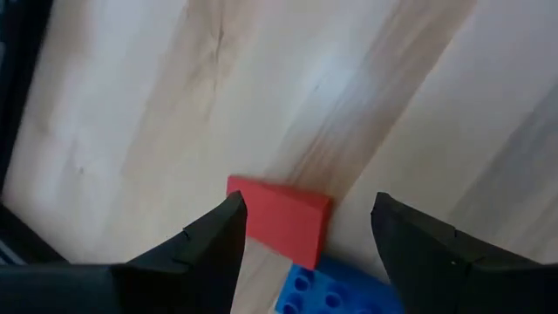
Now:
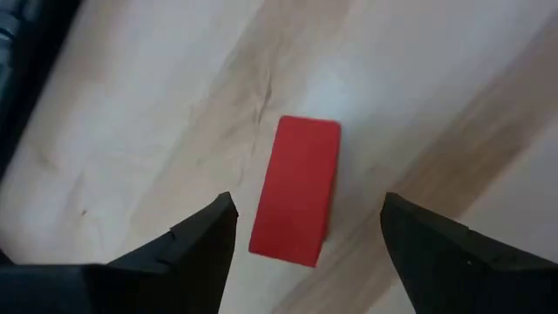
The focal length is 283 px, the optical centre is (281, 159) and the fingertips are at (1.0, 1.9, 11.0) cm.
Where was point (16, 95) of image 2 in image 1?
[12, 69]
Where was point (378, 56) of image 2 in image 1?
out of view
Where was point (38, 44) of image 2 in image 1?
[25, 20]
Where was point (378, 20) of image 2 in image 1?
out of view
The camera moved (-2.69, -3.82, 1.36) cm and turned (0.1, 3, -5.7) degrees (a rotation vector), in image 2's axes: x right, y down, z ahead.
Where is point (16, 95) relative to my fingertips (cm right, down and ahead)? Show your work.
Match in image 1: (12, 69)
Lens distortion: small
Without the rotation = (12, 69) rotated by (-0.1, -3, 5.7) degrees = (-6, 36)
Shift in y = 36 − 95 = -59 px
Pixels from centre = 36 − 159 = -123 px
Depth = (focal length × move down − pixels from centre × move ahead) / shift = (283 × (-3.82) − (-123) × 1.36) / (-59) = (-1081.06 − (-167.28)) / (-59) = -913.78 / (-59) = 15.5 cm
Right of the camera ≈ -14.7 cm
Down from the camera ≈ -3.5 cm
From the fingertips = (right, down, depth) − fingertips = (-14.7, -3.5, 15.5) − (1.0, 1.9, 11.0) = (-15.7, -5.4, 4.5) cm
Between the fingers? no
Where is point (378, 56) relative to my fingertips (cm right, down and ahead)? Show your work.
Match in image 1: out of view, so can't triangulate
Depth ≈ 12.0 cm
Right of the camera = (x − centre x) × depth / focal length = (378 − 281) × 12.0 / 283 = 4.1 cm
Down from the camera = (y − centre y) × depth / focal length = (56 − 159) × 12.0 / 283 = -4.4 cm
From the fingertips = (right, down, depth) − fingertips = (4.1, -4.4, 12.0) − (1.0, 1.9, 11.0) = (3.1, -6.3, 1.0) cm
Between the fingers? no
